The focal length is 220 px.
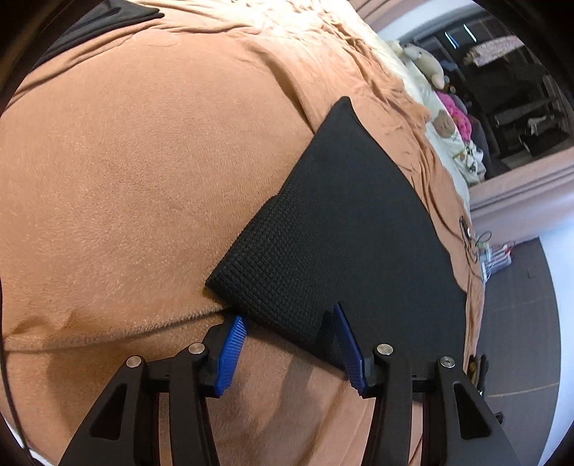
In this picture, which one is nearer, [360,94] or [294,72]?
[294,72]

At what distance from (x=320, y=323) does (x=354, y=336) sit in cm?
4.9

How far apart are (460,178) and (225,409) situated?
1.612 metres

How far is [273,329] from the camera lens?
0.114 meters

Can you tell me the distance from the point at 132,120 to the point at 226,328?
134mm

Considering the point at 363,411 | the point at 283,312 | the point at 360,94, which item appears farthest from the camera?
the point at 360,94

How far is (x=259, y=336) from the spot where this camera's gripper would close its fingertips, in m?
0.026

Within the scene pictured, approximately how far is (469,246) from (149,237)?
91.0 centimetres

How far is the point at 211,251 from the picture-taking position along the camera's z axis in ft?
0.365

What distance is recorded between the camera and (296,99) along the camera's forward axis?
0.666 ft

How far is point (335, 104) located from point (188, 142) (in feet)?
0.742

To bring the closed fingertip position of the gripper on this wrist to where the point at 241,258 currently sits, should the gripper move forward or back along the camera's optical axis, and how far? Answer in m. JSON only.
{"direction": "back", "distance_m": 0.020}

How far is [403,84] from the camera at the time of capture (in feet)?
1.880

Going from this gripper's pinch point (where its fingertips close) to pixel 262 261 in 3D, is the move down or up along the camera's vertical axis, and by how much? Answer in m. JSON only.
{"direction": "up", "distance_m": 0.027}

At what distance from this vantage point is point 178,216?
0.342 ft

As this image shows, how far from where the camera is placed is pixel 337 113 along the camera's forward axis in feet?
0.787

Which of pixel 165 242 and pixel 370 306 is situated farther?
pixel 370 306

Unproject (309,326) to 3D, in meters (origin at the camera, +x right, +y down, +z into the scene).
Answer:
(0.012, 0.047, 0.126)

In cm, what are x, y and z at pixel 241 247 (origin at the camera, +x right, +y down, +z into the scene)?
(-2.4, 0.0, 11.3)

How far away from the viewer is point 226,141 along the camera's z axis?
0.443 ft

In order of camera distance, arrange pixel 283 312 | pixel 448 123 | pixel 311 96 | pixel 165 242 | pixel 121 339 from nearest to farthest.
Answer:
pixel 121 339 → pixel 165 242 → pixel 283 312 → pixel 311 96 → pixel 448 123

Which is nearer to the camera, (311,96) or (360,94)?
(311,96)

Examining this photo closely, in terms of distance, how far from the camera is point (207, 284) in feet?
0.332

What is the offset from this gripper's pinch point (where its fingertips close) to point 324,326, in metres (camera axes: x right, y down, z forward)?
(0.023, 0.016, 0.004)

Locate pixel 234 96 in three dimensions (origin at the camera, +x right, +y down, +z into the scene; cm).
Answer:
(-4.5, -12.6, 15.1)

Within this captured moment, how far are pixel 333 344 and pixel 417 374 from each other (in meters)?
0.079

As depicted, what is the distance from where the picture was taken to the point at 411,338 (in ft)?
0.713
